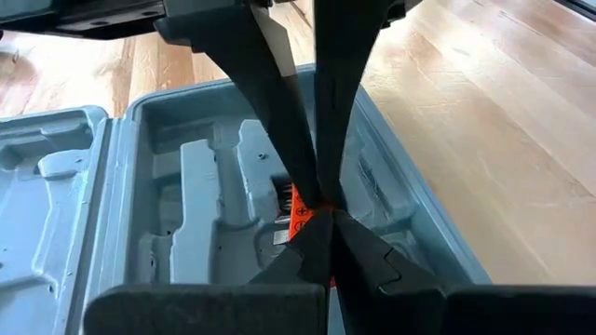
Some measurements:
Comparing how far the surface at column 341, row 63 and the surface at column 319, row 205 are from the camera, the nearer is the surface at column 341, row 63.
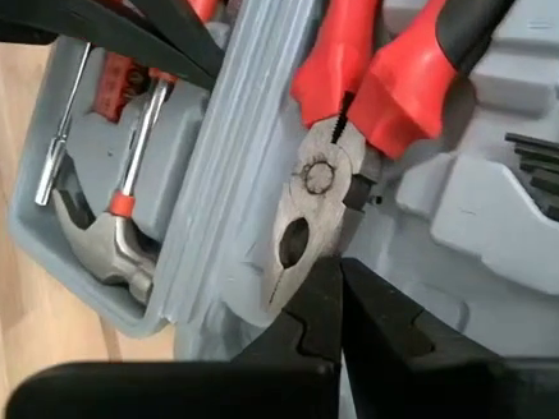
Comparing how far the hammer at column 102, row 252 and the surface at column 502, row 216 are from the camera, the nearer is the surface at column 502, row 216.
